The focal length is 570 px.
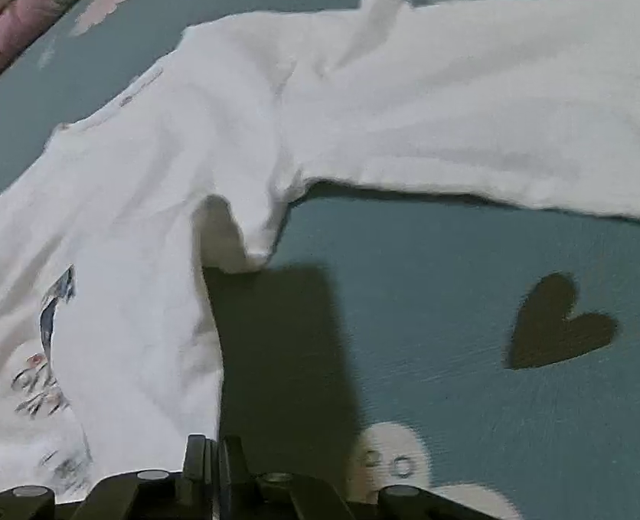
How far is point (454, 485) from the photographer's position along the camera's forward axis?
18.3 centimetres

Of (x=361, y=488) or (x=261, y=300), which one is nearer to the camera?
(x=361, y=488)

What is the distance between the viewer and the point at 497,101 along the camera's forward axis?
24.9 centimetres

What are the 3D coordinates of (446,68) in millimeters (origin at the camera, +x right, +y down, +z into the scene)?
(68, -99, 279)

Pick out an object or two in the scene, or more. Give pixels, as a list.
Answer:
- shirt (109,269)

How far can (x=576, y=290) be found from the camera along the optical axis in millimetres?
194

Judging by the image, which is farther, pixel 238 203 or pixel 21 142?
pixel 21 142

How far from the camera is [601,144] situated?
0.688 ft

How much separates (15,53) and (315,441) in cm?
105.8

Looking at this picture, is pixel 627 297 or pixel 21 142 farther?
pixel 21 142

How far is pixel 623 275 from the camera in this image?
0.611ft

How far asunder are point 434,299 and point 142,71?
41.4 centimetres

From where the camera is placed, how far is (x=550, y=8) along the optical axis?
261mm

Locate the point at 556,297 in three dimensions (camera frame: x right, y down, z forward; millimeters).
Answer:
(88, 12, 197)

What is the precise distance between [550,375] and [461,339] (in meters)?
0.038

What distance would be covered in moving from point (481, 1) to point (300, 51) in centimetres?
12.8

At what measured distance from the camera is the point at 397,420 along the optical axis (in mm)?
207

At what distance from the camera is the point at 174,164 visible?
1.253 feet
